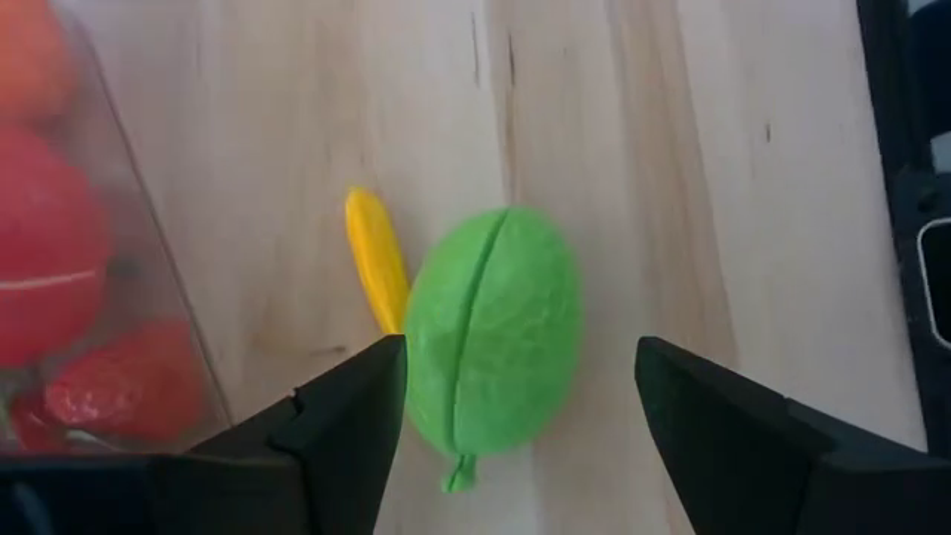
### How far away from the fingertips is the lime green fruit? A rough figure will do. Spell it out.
one centimetre

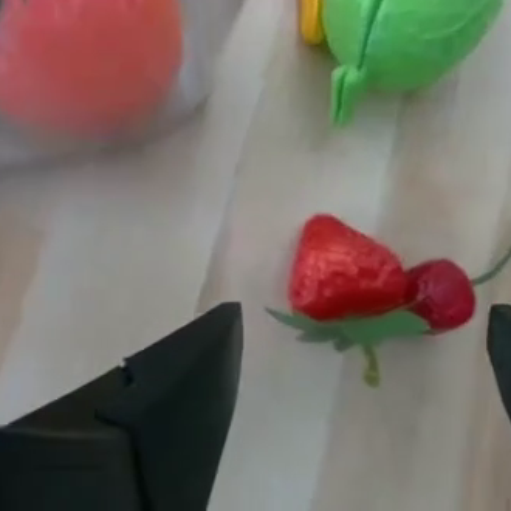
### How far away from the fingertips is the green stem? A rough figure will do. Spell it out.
eight centimetres

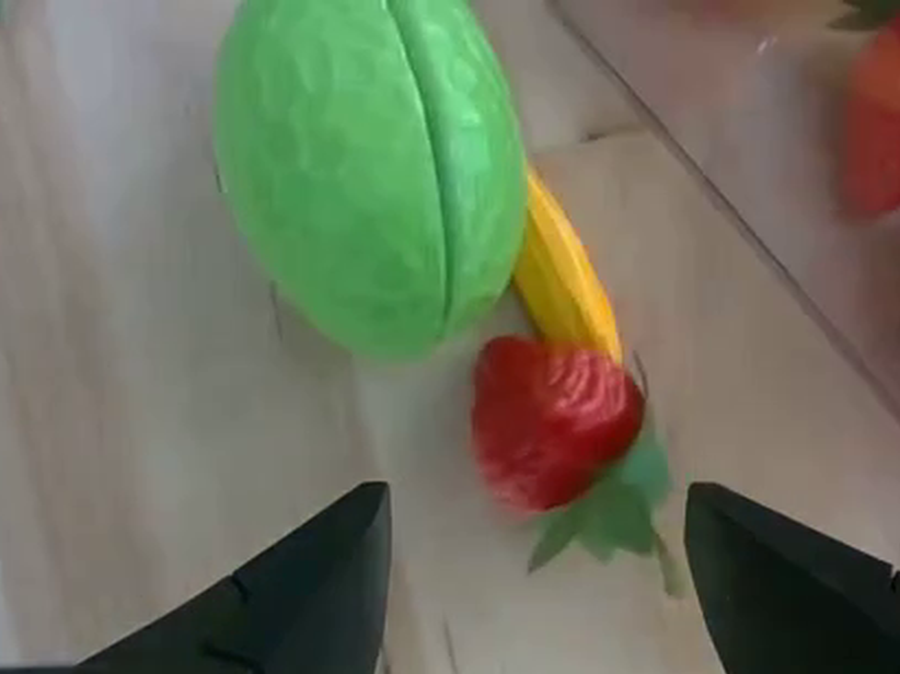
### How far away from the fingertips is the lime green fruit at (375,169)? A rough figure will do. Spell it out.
six centimetres

